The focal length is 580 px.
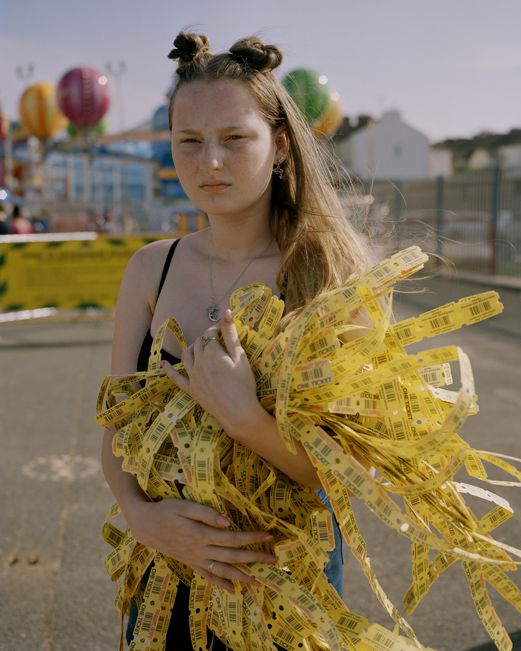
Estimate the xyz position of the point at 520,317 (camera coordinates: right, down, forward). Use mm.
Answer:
(4057, -132, 9008)

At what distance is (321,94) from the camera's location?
912cm

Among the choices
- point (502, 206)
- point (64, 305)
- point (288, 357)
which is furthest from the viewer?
point (502, 206)

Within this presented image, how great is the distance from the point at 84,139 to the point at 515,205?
37.2 feet

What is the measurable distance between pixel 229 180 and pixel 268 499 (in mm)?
772

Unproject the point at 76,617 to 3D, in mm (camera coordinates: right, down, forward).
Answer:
(-866, 1376, 2717)

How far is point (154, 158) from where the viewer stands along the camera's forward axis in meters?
23.7

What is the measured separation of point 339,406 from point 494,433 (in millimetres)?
3840

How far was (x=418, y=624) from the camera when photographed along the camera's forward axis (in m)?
2.66

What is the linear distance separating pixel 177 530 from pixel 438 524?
59 cm

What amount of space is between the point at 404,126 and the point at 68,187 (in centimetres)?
3065

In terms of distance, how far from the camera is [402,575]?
3.00 m

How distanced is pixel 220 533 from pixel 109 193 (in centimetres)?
4133

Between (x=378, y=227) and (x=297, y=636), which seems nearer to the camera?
(x=297, y=636)

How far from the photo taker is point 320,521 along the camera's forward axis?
4.22 ft

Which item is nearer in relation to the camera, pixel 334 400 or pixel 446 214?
pixel 334 400

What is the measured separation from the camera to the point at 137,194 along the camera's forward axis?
149 ft

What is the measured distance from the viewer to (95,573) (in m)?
3.04

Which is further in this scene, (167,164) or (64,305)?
(167,164)

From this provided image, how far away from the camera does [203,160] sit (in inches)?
54.2

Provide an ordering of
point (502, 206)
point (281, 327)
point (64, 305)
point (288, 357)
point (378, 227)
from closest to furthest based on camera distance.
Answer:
point (288, 357) < point (281, 327) < point (378, 227) < point (64, 305) < point (502, 206)

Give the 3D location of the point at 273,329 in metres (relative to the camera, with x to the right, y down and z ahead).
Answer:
(0.03, 0.01, 1.34)

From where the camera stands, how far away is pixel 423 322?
1235 mm
